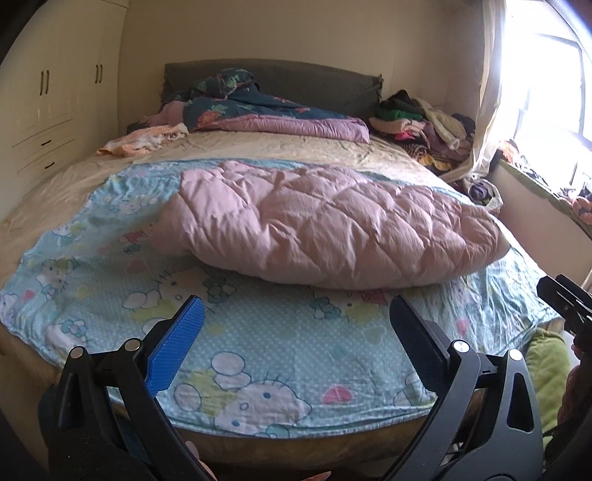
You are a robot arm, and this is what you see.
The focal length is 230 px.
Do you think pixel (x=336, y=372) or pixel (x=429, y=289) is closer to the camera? Pixel (x=336, y=372).
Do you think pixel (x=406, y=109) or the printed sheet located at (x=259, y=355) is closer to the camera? The printed sheet located at (x=259, y=355).
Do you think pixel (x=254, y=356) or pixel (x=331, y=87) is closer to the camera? Pixel (x=254, y=356).
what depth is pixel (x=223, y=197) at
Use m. 0.253 m.
